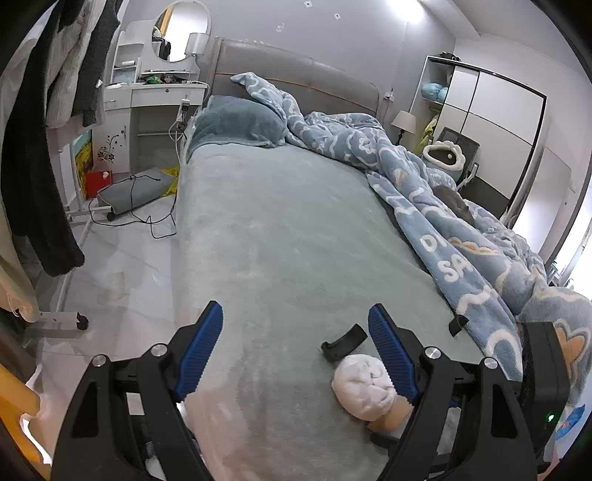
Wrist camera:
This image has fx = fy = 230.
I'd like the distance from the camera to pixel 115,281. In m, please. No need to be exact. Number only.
0.66
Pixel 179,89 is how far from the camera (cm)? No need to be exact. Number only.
101
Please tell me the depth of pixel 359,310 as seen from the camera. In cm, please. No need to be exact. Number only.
28
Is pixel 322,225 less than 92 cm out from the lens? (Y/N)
Y.
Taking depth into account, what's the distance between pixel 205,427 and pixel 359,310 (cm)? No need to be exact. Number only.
23
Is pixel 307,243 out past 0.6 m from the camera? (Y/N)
N.
